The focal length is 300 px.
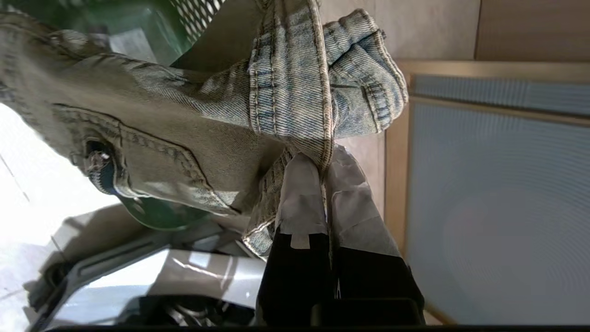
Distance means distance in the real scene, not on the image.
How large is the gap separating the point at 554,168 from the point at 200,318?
0.898 m

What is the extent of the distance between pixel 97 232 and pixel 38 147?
221mm

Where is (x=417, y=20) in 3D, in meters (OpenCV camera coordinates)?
(0.431, -0.519, 1.051)

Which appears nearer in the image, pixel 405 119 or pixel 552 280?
pixel 552 280

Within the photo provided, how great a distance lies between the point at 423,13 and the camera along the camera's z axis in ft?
3.470

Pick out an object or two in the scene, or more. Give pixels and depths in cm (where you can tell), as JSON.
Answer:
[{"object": "pale ribbed panel", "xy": [498, 208], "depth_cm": 86.4}, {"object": "laundry", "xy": [286, 92]}]

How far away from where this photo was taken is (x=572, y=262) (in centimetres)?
74.7

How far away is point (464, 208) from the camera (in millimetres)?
959

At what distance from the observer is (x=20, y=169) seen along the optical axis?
58.2cm

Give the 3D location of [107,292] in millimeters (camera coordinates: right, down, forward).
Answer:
(-317, 211, 495)

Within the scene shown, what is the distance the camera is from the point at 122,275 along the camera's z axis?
50.9 cm

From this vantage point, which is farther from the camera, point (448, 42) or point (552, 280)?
point (448, 42)

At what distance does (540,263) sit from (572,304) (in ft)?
0.376

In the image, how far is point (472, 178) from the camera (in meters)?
0.908

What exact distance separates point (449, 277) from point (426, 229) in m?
0.195

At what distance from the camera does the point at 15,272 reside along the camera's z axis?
61.9 centimetres

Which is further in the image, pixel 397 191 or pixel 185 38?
pixel 397 191

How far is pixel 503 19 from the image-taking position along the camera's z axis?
3.760ft
